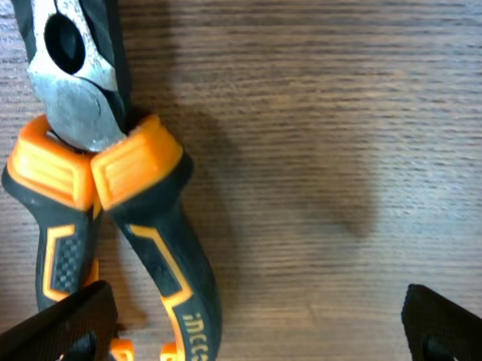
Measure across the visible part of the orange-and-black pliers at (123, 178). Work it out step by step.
Actual size ~ 4.0 cm
Edges: (17, 199), (192, 165)
Size in pixels = sqrt((192 - 17)**2 + (199 - 165)**2) = 178 px
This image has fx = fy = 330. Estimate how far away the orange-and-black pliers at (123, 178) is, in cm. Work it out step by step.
Depth = focal length * actual size / size in pixels = 330 * 4.0 / 178 = 7.4 cm
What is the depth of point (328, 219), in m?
0.104
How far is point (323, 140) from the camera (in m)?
0.089
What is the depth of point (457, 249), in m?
0.112
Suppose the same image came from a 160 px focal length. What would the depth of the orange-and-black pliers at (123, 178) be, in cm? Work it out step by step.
Depth = focal length * actual size / size in pixels = 160 * 4.0 / 178 = 3.6 cm
